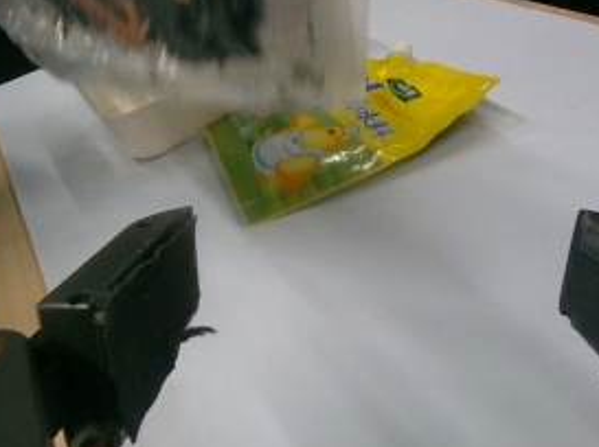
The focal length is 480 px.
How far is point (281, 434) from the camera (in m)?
0.213
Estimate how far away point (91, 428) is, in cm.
6.8
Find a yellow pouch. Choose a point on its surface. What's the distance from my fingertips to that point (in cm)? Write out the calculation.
Where the fingertips would meet: pixel (369, 250), depth ≈ 11.2 cm
Yellow pouch: pixel (292, 154), depth ≈ 33.1 cm
Ahead = object depth − fingertip depth = 33.1 − 11.2 = 21.9 cm
Right of the fingertips ≈ -3.6 cm
Down from the fingertips ≈ -5.1 cm
Total distance = √(ahead² + right² + down²) = √(21.9² + (-3.6)² + (-5.1)²) = 22.8 cm
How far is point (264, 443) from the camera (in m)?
0.211
